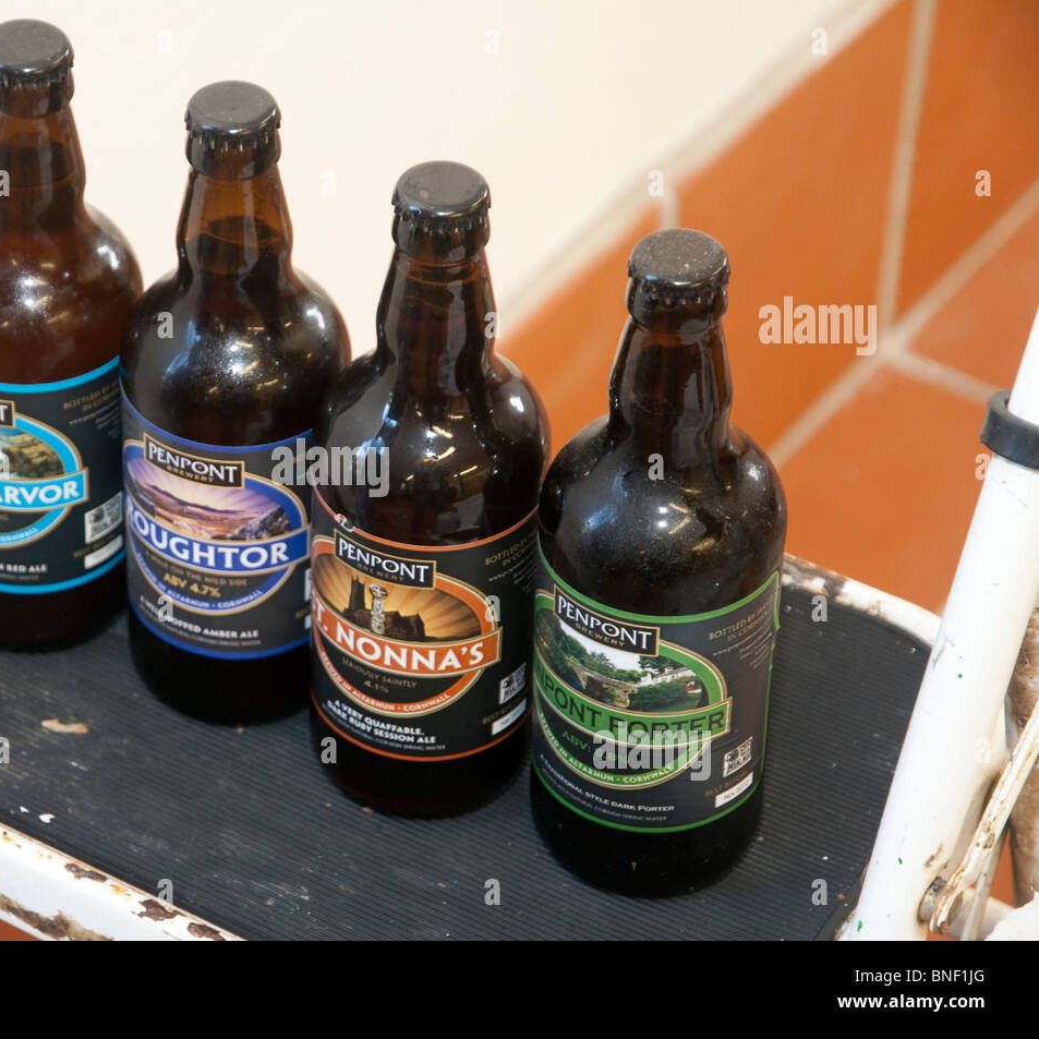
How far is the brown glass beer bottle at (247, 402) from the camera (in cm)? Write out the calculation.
Endpoints: (264, 87), (187, 713)
Real size ≈ 29.5 cm
Apparent size = √((264 - 187)² + (713 - 87)²) = 631 px
Focal length ≈ 1670 px
Distance from the camera = focal length · real size / apparent size = 1670 · 29.5 / 631 = 78.1 cm
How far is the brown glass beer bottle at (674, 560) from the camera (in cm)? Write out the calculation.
Endpoints: (674, 229), (645, 895)
Real size ≈ 28.1 cm
Apparent size = √((674 - 645)² + (895 - 229)²) = 667 px
Distance from the camera = focal length · real size / apparent size = 1670 · 28.1 / 667 = 70.4 cm
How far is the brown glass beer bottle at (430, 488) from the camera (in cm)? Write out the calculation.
Endpoints: (450, 160), (405, 816)
Real size ≈ 29.0 cm
Apparent size = √((450 - 405)² + (816 - 160)²) = 658 px
Distance from the camera = focal length · real size / apparent size = 1670 · 29.0 / 658 = 73.6 cm
